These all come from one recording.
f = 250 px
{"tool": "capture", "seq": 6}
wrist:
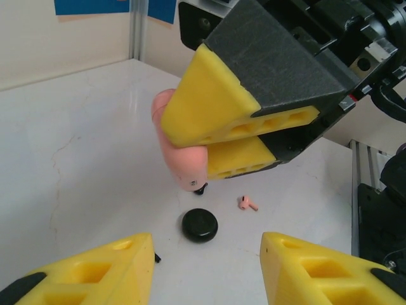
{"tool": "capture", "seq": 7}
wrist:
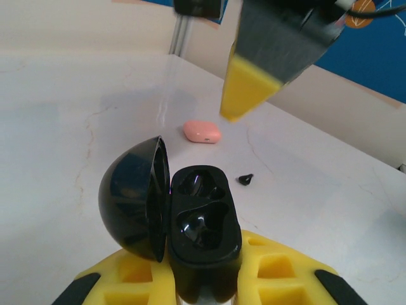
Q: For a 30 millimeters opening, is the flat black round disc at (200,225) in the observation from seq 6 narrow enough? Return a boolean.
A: false
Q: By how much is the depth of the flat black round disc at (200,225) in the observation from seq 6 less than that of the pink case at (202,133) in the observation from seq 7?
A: 58 millimeters
